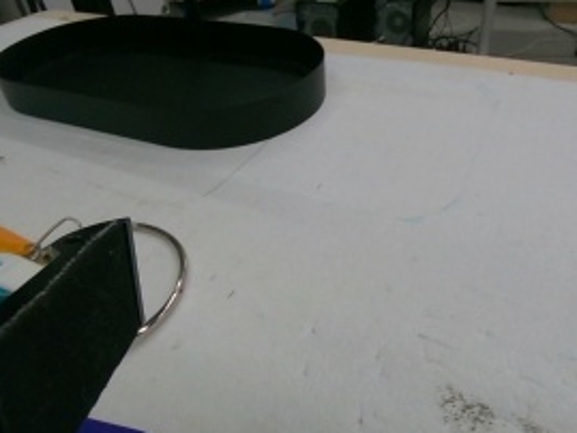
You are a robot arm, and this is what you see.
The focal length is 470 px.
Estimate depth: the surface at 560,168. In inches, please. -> 10.4 in
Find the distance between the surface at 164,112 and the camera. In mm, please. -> 304 mm
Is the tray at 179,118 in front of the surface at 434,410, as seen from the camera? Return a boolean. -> False
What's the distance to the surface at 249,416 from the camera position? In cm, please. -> 16.7 cm
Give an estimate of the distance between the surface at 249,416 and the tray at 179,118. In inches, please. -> 7.8 in
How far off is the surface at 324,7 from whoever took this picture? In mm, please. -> 1573 mm
